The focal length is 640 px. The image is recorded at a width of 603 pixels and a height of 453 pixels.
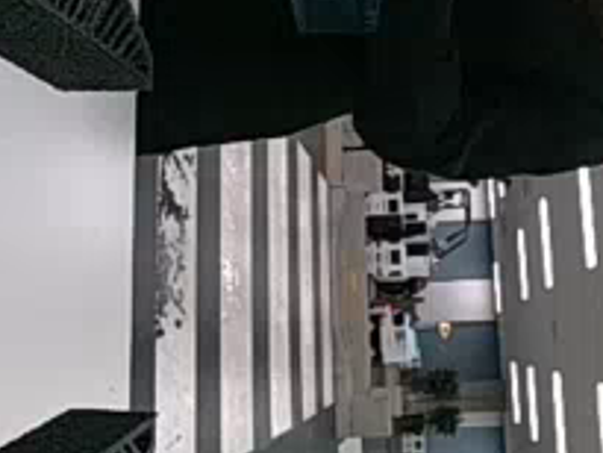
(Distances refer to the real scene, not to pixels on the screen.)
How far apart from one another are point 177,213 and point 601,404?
497.9cm

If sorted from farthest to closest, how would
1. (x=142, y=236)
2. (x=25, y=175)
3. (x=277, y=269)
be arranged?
(x=277, y=269) → (x=142, y=236) → (x=25, y=175)

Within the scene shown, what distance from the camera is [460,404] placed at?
8.961 m

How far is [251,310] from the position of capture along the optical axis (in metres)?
3.720

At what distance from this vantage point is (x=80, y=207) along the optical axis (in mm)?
570

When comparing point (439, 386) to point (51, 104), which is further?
point (439, 386)

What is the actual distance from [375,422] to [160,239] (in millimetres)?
4623

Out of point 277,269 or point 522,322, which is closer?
point 277,269

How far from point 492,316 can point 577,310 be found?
7.362 feet

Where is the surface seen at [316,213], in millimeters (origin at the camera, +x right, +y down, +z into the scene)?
(155, -119, 5983)

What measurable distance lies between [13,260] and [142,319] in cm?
195.7

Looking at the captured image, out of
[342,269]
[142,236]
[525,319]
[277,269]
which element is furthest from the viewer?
[525,319]

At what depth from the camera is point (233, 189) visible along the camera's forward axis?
3.522 m

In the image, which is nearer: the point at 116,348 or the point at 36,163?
the point at 36,163

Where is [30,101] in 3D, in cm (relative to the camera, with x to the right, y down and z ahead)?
(-20.1, -9.4, 51.5)

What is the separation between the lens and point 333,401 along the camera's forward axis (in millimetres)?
6289

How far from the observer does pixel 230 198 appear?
3.475 m

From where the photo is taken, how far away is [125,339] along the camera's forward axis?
0.632 meters

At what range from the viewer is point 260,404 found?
12.430 feet

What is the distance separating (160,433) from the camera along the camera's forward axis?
2468mm

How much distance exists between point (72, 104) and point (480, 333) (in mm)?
8963

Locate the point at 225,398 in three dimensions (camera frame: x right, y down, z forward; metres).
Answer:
(-0.364, 0.846, 3.179)

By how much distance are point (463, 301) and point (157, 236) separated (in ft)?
23.435
